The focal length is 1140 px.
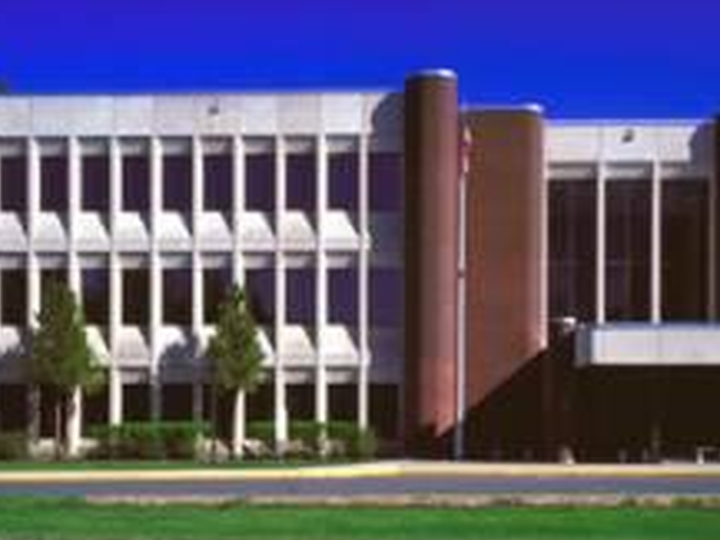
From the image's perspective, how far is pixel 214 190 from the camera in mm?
42442

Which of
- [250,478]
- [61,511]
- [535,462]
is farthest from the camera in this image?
[535,462]

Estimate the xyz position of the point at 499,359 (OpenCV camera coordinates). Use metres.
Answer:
(5.07, 3.30, 41.61)

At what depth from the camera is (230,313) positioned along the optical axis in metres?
38.8

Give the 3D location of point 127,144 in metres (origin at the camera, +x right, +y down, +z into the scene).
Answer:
(-8.59, -4.59, 42.62)

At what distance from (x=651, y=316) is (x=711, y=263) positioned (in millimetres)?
2980

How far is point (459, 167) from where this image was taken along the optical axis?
1647 inches

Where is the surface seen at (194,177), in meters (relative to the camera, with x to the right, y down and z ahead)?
(-6.09, -3.34, 42.19)

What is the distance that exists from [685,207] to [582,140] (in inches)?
184

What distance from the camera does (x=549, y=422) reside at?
41.5 metres

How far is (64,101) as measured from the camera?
42797mm

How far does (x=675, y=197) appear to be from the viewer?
4421cm

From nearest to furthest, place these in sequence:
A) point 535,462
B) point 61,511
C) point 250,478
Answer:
point 61,511, point 250,478, point 535,462

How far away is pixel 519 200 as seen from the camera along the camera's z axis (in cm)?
4211

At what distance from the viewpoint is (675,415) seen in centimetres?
4106

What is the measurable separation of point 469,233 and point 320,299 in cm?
596

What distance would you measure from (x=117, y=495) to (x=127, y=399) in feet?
59.4

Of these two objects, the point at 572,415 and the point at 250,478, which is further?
the point at 572,415

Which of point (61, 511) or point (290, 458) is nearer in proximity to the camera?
point (61, 511)

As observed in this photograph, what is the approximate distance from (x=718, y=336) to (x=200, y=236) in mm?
18433

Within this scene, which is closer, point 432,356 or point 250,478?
point 250,478

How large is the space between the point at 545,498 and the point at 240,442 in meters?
19.2

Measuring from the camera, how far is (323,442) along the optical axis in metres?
39.1
